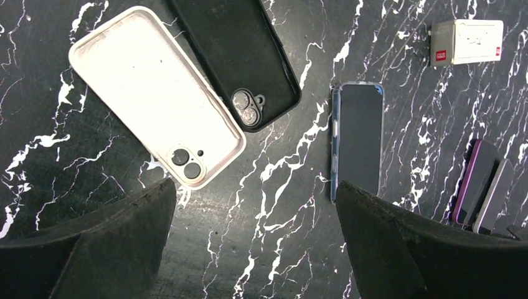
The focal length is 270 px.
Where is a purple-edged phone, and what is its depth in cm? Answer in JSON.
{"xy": [482, 164], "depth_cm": 45.6}
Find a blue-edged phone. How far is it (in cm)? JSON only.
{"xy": [356, 96], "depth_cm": 31.2}
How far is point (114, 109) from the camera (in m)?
0.215
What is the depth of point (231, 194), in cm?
27.7
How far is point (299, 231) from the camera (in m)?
0.321
